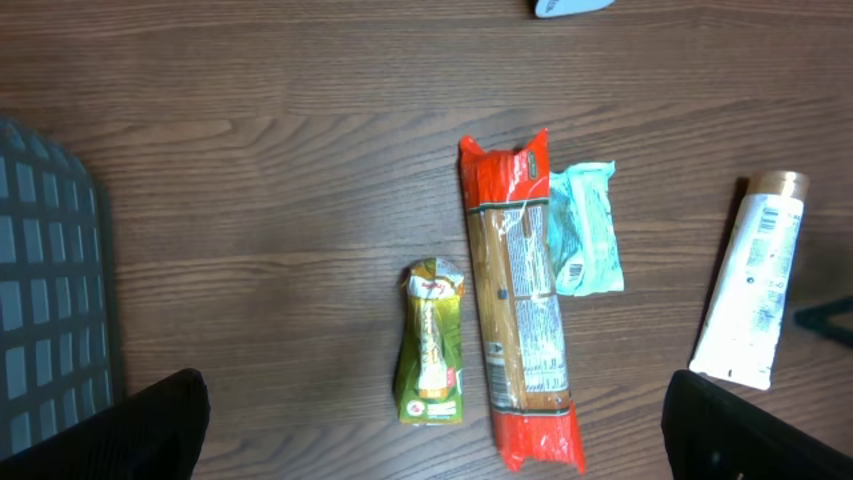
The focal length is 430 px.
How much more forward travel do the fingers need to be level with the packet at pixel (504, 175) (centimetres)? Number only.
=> 28.9
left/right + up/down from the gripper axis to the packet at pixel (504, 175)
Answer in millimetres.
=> right 65, then down 41
